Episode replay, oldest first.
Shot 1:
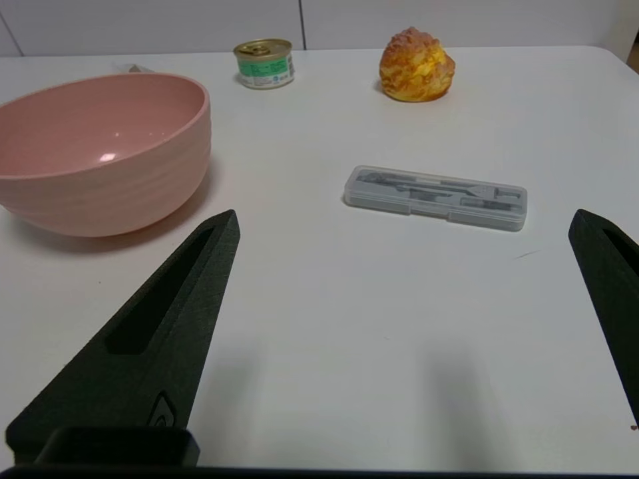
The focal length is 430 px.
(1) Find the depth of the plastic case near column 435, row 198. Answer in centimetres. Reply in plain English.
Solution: 29.8 centimeters, roughly.
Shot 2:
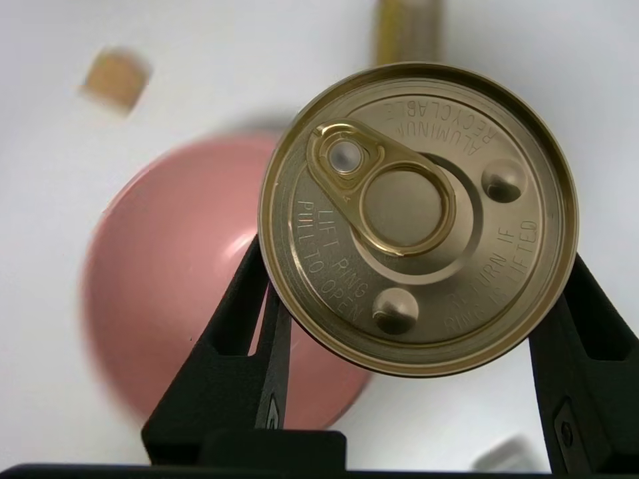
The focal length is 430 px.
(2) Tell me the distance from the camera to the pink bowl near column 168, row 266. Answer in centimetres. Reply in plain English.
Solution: It's about 25.0 centimeters away.
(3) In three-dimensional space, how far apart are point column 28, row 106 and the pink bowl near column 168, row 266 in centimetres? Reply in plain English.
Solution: Just about 17.9 centimeters.
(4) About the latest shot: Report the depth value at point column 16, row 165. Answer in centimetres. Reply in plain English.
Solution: Point column 16, row 165 sits about 32.2 centimeters away.
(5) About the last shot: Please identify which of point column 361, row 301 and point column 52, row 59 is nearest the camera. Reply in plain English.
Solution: Should be point column 361, row 301.
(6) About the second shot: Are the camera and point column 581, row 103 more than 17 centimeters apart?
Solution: Yes
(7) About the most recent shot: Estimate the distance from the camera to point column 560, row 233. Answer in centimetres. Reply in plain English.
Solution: 8.8 centimeters.
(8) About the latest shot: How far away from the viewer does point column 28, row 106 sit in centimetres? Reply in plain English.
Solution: The depth is 32.6 centimeters.
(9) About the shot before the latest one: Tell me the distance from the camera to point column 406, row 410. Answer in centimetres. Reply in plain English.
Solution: Close to 19.6 centimeters.
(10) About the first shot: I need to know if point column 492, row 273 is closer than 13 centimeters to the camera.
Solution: No
